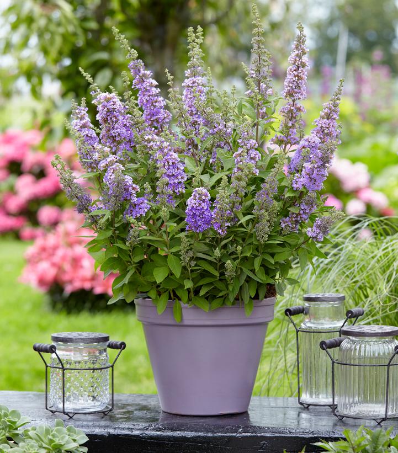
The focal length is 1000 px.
the mauve plastic pot depth from viewpoint = 1.69 m.
camera range to the tall glass jar lantern at x=309, y=341 = 1.81 m.
the perforated metal lid at x=80, y=337 depth value = 1.73 m.
the pot rim camera depth = 1.68 m.
the perforated metal lid at x=80, y=337 / the mauve plastic pot at x=205, y=356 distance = 0.22 m.
depth at the black wire holder at x=299, y=330 = 1.82 m.
